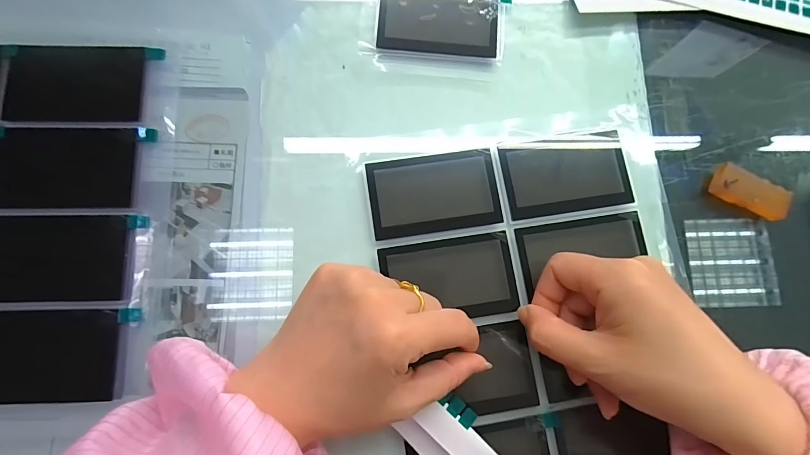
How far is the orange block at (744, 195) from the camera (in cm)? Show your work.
Endpoints: (712, 174), (789, 211)
True span: about 5.7 cm
Span in pixels = sqrt((789 - 712)^2 + (211 - 174)^2) = 85 px
Focal length: about 380 px
Depth = focal length * true span / span in pixels = 380 * 5.7 / 85 = 25.5 cm
